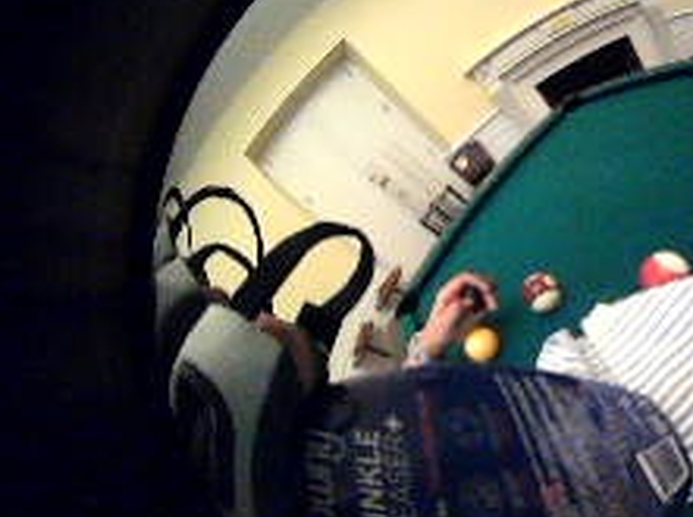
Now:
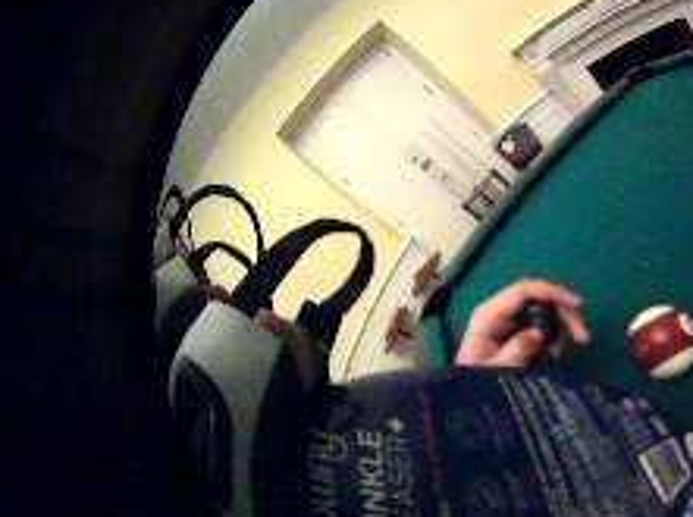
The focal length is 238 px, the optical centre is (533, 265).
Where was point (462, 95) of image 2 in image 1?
[418, 115]
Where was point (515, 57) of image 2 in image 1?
[469, 77]
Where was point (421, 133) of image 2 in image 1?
[380, 151]
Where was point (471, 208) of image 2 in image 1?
[428, 223]
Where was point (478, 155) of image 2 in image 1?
[433, 172]
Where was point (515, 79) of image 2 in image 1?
[469, 98]
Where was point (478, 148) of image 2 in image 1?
[433, 165]
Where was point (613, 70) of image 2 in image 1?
[560, 88]
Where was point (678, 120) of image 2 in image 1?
[584, 151]
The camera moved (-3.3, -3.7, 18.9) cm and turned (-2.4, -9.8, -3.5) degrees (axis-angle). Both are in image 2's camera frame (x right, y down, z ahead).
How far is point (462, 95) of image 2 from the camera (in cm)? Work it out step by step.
In image 1: (418, 115)
Lens distortion: too large to triangulate
Depth ≈ 199.3 cm
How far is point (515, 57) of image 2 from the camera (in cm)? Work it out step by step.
In image 1: (469, 77)
Lens distortion: too large to triangulate
Depth ≈ 185.6 cm
